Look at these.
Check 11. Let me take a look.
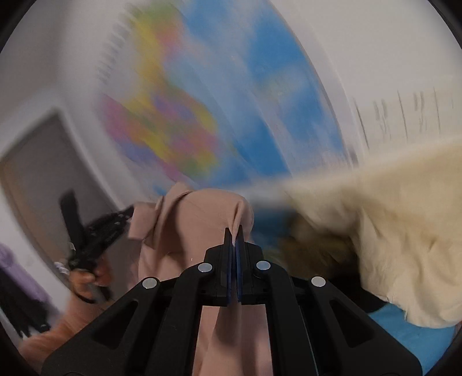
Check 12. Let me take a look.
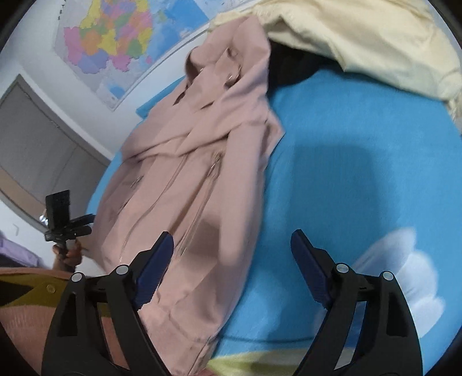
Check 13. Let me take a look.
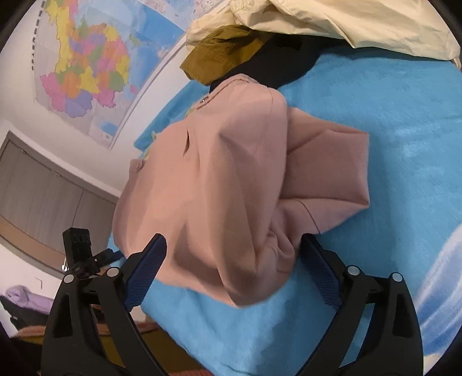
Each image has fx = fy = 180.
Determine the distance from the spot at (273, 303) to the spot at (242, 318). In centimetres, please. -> 3.5 cm.
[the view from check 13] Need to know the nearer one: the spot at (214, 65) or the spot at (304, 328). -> The spot at (304, 328).
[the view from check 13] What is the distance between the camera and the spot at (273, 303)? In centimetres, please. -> 11.3 cm.
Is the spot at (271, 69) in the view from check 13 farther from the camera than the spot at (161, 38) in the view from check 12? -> No.
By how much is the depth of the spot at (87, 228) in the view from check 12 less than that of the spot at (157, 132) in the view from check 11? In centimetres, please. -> 20.3 cm.
